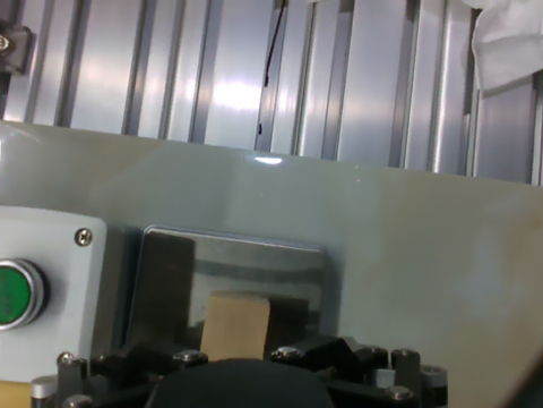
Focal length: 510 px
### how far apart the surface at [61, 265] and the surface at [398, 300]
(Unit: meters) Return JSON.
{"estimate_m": 0.182}

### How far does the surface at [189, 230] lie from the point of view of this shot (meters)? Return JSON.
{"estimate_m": 0.285}

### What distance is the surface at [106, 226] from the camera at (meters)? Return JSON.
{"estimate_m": 0.222}

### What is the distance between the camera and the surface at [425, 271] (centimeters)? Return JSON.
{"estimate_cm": 29.7}

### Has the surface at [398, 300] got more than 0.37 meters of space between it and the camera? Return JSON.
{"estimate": false}

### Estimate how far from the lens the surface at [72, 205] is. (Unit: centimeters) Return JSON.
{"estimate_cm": 29.1}

